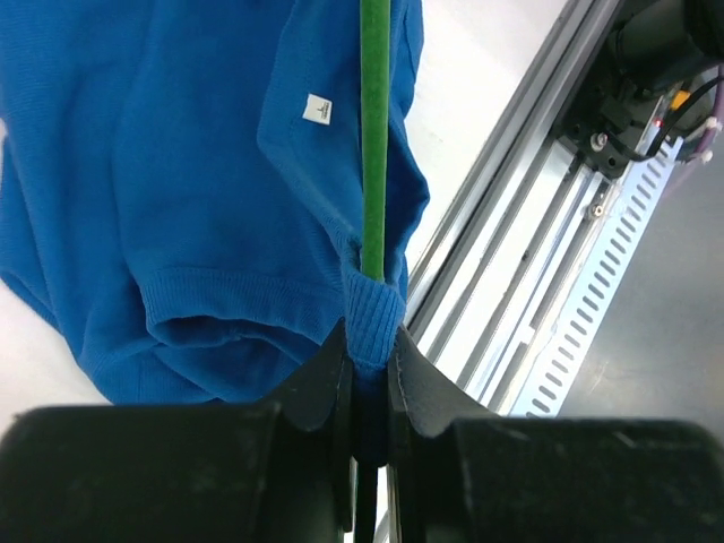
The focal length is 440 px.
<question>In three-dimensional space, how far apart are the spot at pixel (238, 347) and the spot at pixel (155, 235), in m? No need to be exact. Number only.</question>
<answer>0.07</answer>
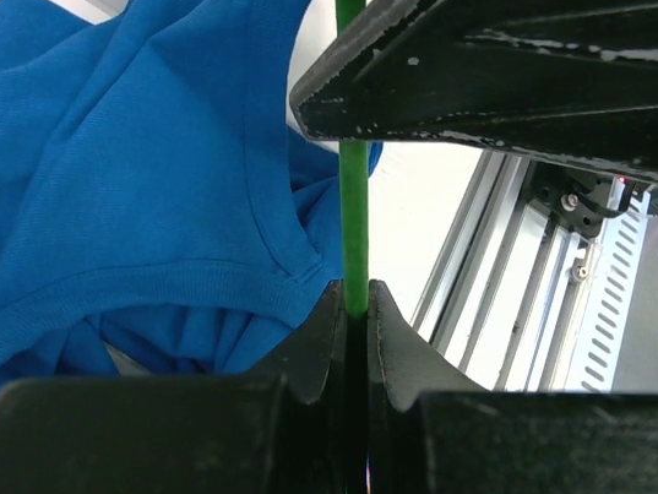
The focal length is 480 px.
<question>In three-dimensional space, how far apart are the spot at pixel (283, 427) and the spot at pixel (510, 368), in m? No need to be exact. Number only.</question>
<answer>0.30</answer>
